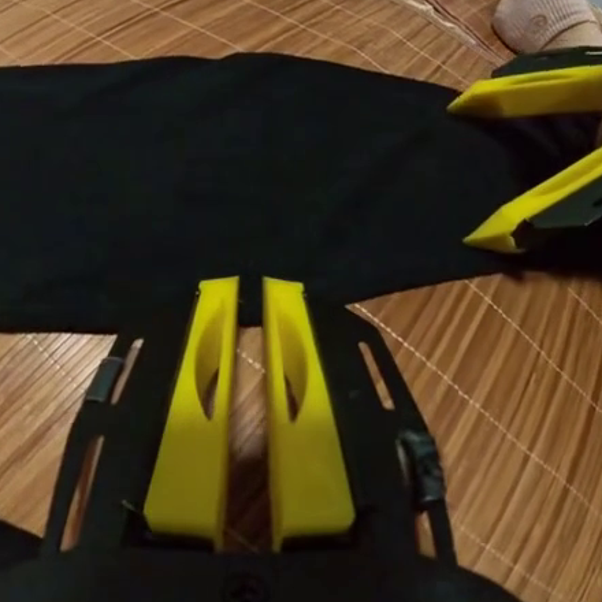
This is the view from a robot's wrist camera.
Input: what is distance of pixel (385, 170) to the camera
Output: I'd estimate 27.6 centimeters.
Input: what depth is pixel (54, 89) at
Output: Estimated at 24.3 centimeters.
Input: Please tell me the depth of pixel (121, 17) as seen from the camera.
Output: Close to 30.5 centimeters.
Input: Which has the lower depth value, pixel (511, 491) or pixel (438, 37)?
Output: pixel (511, 491)
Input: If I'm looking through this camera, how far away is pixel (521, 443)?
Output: Around 23.0 centimeters.
